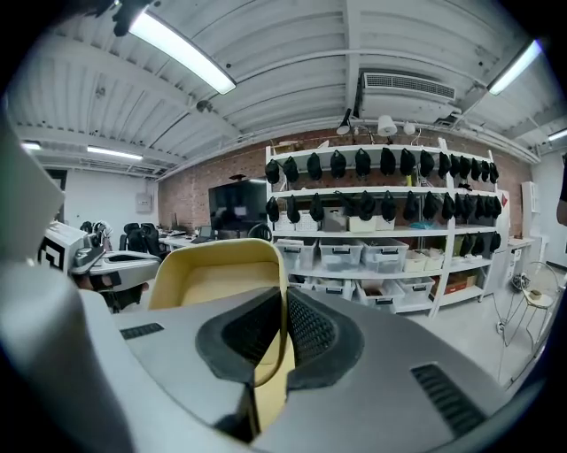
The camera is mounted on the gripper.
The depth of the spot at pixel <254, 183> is 68.4 in.
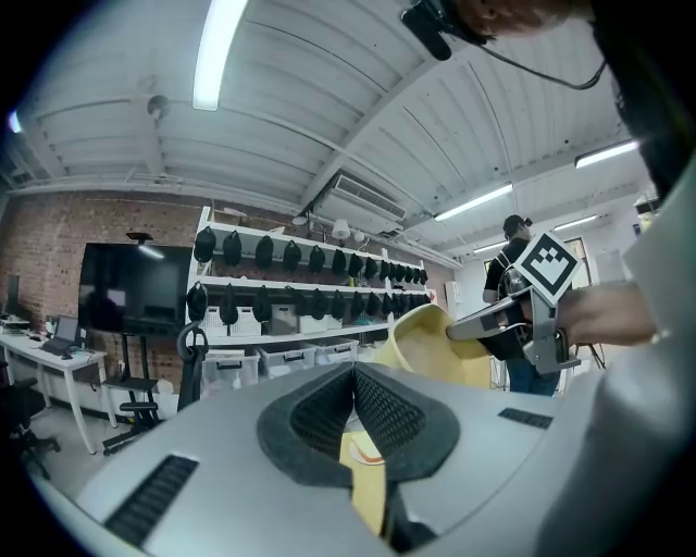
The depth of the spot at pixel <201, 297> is 33.6 in.
